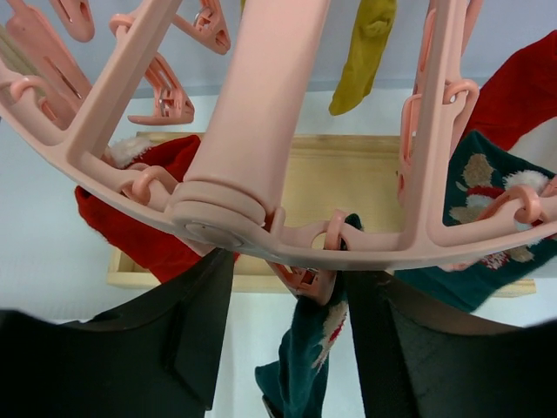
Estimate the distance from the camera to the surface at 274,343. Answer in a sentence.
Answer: Looking through the camera, the surface at 274,343 is about 469 mm away.
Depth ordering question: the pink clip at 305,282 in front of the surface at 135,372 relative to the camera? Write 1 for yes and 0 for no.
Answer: 0
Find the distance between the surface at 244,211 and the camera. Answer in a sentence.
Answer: The z-distance from the camera to the surface at 244,211 is 100 mm.
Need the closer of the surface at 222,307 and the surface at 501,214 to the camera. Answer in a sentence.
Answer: Between the surface at 501,214 and the surface at 222,307, the nearer to the camera turns out to be the surface at 501,214.
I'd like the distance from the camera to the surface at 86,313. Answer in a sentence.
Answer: From the lens, the surface at 86,313 is about 484 mm away.
